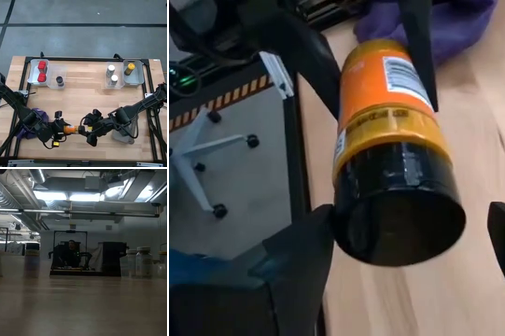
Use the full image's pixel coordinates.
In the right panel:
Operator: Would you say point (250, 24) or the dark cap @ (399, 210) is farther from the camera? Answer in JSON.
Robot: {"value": "point (250, 24)"}
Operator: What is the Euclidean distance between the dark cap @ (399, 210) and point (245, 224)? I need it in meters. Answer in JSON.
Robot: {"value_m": 1.507}
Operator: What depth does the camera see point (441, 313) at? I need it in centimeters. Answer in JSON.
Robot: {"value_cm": 27.5}
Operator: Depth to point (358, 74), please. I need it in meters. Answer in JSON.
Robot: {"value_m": 0.139}
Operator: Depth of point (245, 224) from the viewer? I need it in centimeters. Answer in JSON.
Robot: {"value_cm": 151.0}
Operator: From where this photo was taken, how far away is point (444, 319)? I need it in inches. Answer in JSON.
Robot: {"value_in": 10.7}
